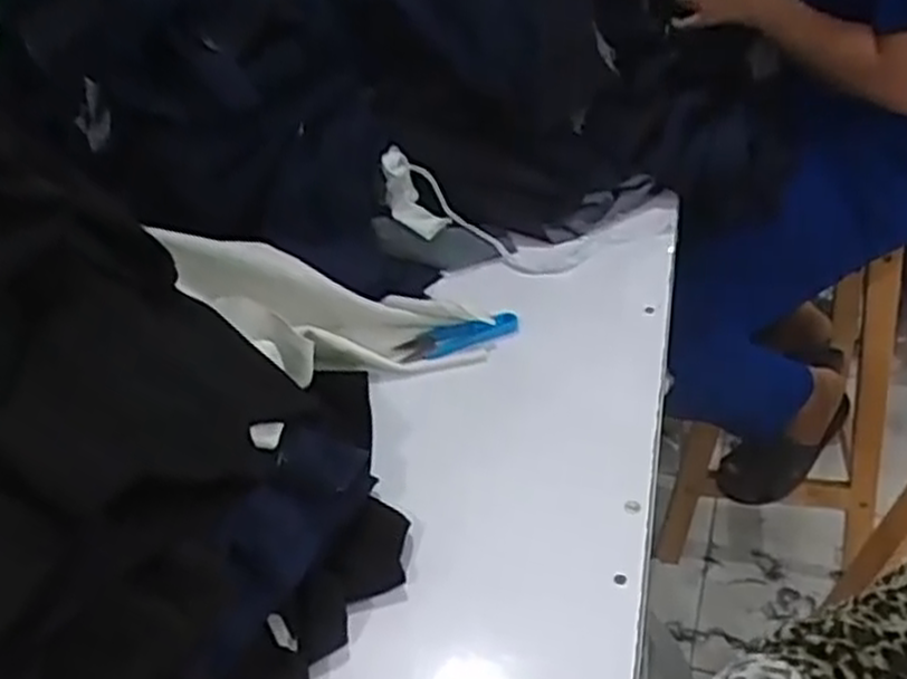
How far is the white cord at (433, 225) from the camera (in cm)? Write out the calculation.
Edges: (380, 163), (588, 258)
Actual span ≈ 23.7 cm
Apparent span = √((588 - 380)² + (258 - 163)²) = 229 px
Focal length ≈ 880 px
Depth = focal length · actual span / apparent span = 880 · 23.7 / 229 = 91.1 cm
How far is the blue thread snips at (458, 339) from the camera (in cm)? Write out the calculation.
Edges: (398, 348), (518, 322)
Actual span ≈ 11.2 cm
Apparent span = √((518 - 398)² + (348 - 322)²) = 123 px
Depth = focal length · actual span / apparent span = 880 · 11.2 / 123 = 80.1 cm
